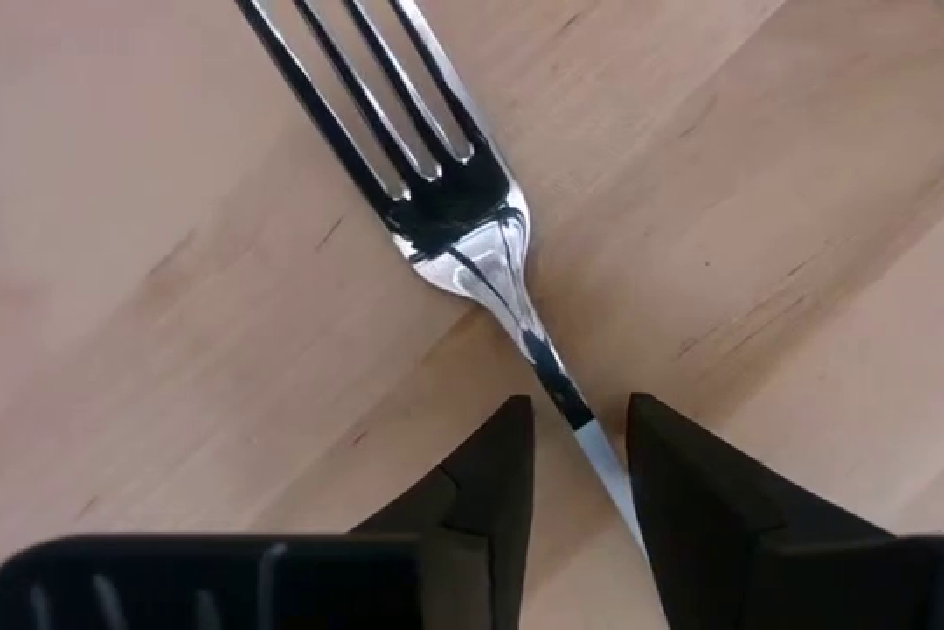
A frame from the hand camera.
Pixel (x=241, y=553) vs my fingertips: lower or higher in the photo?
lower

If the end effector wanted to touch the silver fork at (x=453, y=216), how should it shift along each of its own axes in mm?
left: 25mm, up: 37mm, forward: 5mm

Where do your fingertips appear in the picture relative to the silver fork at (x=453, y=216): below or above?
below

